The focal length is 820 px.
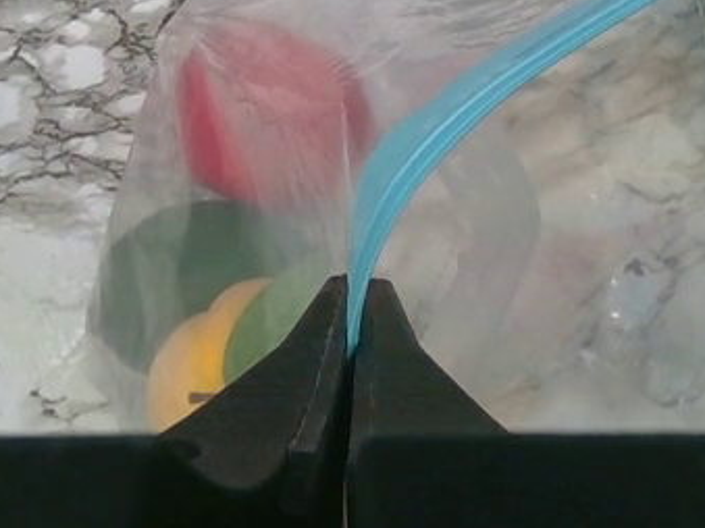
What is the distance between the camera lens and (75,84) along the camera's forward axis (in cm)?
37.2

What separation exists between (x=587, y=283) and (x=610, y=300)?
0.012 m

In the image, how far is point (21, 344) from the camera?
0.361 m

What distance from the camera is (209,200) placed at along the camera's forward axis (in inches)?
13.18

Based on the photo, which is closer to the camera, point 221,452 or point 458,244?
point 221,452

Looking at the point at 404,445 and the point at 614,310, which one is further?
the point at 614,310

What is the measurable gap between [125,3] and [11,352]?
164 millimetres

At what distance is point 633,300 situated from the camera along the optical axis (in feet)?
1.182

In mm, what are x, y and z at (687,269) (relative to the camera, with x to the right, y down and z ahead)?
(151, 2, 361)

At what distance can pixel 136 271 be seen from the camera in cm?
35.7

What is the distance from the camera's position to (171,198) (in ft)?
1.150

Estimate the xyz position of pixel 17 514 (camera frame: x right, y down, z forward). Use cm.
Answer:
(-1.3, 1.0, 3.3)

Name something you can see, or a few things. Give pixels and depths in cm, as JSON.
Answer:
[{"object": "bag", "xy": [599, 204], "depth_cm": 36.5}]

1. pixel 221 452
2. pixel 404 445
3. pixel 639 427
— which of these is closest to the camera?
pixel 404 445

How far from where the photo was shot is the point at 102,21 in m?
0.375

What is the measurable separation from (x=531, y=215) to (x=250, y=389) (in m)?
0.288

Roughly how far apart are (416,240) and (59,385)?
166 mm

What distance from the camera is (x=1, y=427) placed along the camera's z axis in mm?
358
